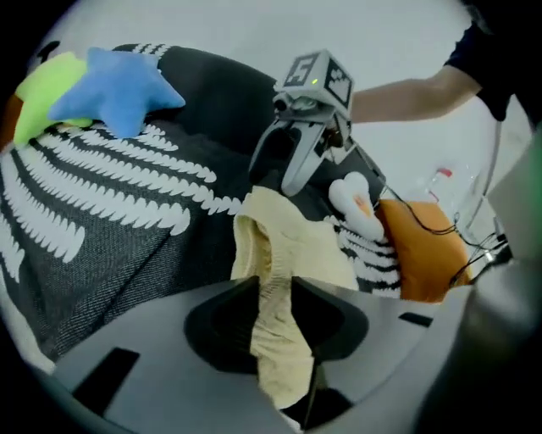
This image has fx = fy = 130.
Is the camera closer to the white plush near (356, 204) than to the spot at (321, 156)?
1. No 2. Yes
1
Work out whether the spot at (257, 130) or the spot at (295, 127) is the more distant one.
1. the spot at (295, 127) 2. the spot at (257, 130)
2
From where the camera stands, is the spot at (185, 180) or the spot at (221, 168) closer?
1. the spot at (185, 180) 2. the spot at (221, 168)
1
